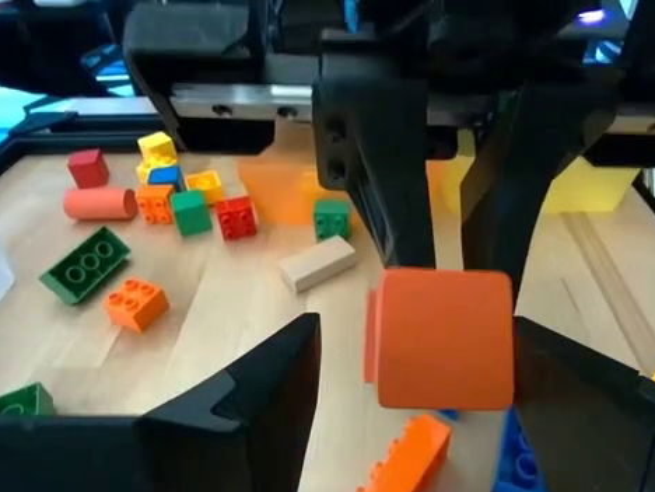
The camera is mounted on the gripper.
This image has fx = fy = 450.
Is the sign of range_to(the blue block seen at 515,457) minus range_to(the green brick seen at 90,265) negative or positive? negative
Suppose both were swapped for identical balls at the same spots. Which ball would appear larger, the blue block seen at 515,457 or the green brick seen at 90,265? the blue block
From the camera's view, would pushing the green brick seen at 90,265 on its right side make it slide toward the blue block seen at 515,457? no
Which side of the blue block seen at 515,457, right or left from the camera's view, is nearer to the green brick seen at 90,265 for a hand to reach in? left
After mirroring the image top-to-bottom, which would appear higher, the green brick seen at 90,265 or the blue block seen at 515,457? the blue block
